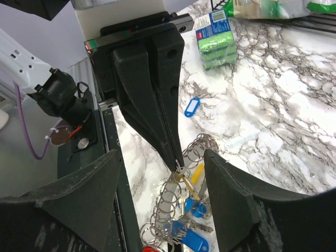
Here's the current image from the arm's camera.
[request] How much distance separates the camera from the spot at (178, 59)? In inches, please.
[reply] About 5.8 in.
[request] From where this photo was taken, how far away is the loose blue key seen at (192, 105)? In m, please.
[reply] About 0.433 m from the camera.
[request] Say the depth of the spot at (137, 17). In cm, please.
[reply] 13.7 cm, roughly.
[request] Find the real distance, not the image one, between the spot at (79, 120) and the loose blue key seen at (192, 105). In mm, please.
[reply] Somewhere around 282 mm.
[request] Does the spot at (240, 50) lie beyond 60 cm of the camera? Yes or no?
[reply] No.
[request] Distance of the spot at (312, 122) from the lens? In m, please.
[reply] The camera is 0.331 m from the spot at (312, 122).
